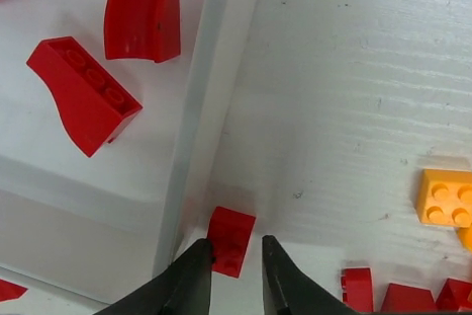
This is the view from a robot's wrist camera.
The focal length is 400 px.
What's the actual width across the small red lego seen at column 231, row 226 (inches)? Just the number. 0.6
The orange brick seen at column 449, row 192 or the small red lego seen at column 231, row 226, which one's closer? orange brick
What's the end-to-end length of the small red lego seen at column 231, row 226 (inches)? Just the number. 0.9
